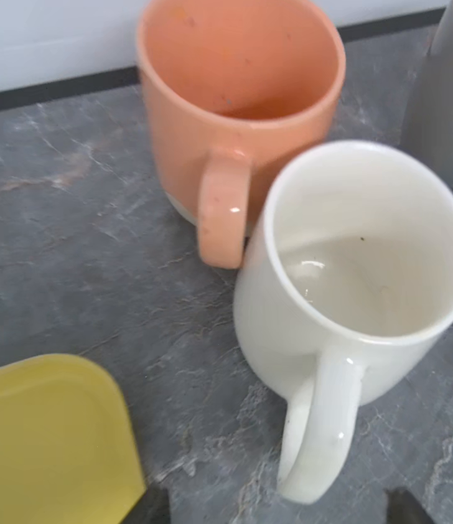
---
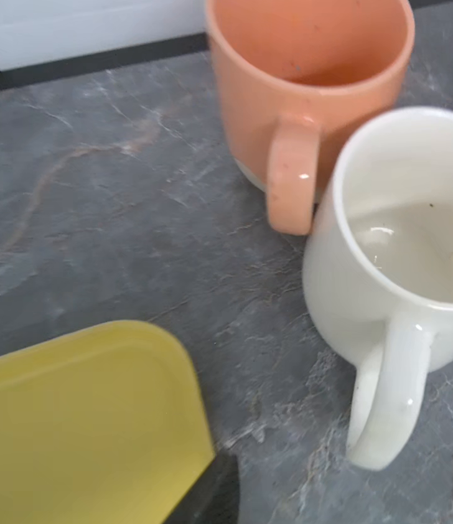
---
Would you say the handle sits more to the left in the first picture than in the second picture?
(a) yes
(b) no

a

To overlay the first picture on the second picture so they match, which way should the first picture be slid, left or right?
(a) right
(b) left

a

